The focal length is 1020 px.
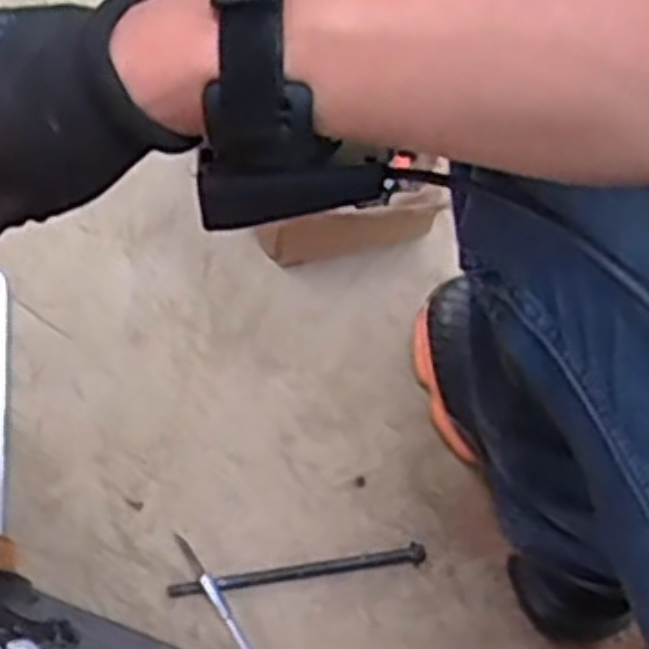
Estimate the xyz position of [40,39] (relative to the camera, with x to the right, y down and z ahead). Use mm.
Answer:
(-95, -96, 340)

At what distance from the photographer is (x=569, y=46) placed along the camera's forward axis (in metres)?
0.309

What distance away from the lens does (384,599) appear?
74.4cm

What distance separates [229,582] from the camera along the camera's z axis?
72.7 centimetres

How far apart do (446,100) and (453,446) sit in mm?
495

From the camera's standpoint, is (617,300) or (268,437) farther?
(268,437)

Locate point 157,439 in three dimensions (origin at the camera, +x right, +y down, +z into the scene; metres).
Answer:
(-0.128, 0.088, 0.764)

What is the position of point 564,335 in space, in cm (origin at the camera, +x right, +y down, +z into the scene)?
(9.2, 0.5, 41.7)

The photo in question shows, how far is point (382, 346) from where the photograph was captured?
0.811m

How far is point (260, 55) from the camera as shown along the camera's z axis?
0.323m

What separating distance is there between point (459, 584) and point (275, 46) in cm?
52.3

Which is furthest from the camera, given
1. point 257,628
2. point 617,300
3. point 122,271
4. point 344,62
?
point 122,271

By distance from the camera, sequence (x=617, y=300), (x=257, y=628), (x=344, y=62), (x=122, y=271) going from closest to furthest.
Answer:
1. (x=344, y=62)
2. (x=617, y=300)
3. (x=257, y=628)
4. (x=122, y=271)

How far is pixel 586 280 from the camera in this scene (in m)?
0.390

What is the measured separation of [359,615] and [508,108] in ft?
1.642

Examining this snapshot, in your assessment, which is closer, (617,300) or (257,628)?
(617,300)

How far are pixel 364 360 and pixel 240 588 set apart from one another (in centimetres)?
20.2

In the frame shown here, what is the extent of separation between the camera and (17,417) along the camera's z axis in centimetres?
75.4

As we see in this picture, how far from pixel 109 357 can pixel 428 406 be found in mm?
248

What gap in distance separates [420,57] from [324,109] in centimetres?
3.5

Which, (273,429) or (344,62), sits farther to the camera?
(273,429)

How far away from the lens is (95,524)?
28.99 inches

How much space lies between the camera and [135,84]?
1.097 feet
